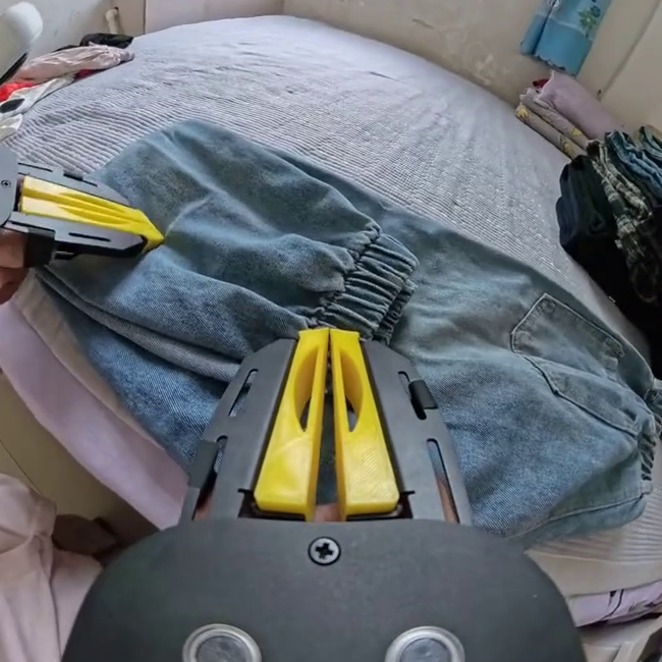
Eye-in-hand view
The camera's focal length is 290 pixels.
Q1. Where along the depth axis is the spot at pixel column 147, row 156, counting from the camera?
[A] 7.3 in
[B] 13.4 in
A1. [A] 7.3 in

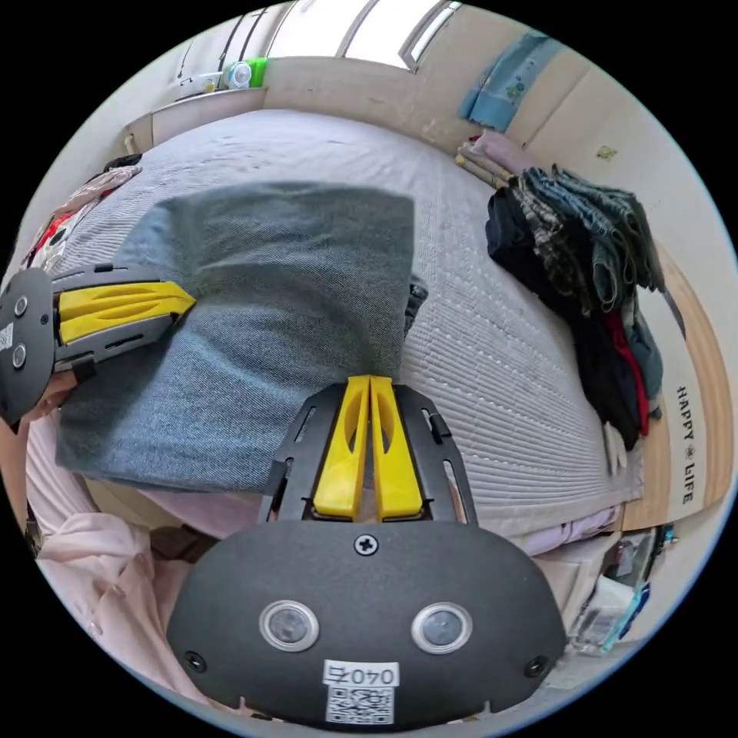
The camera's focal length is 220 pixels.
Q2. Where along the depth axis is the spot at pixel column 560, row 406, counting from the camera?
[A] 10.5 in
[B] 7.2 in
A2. [A] 10.5 in

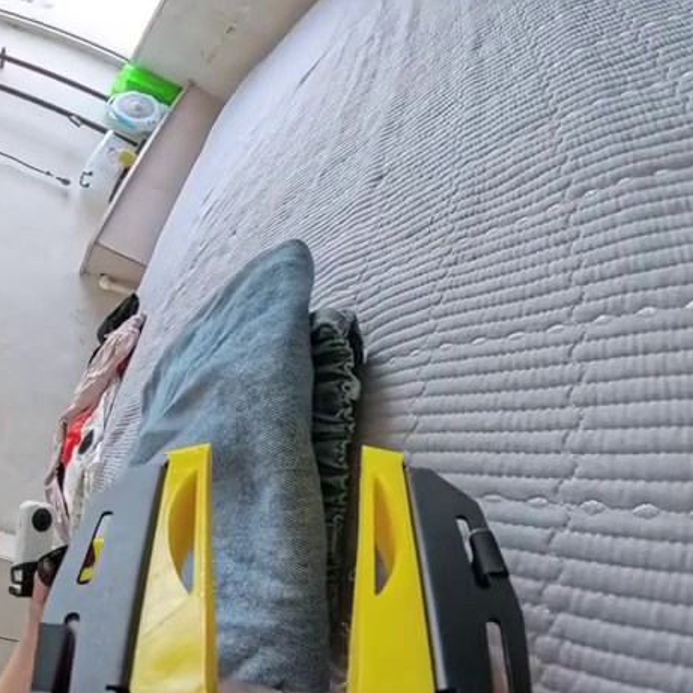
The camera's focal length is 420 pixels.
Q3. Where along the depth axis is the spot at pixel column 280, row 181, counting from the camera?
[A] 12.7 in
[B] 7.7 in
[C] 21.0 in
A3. [C] 21.0 in

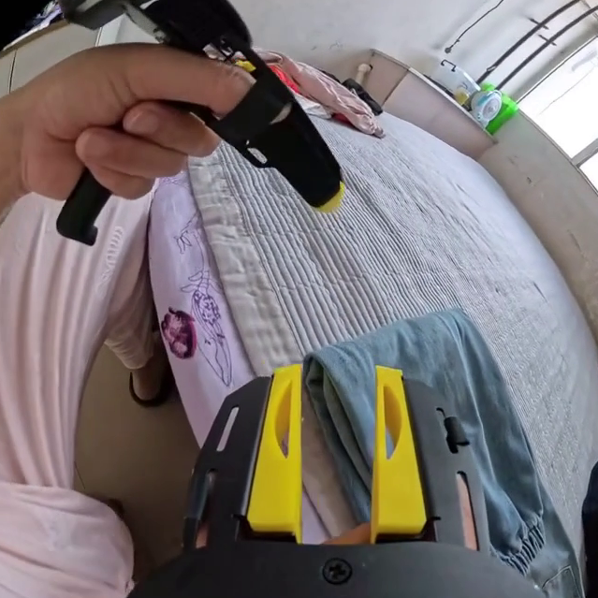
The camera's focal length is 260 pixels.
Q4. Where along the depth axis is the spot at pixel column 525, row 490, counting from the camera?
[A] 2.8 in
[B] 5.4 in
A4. [B] 5.4 in

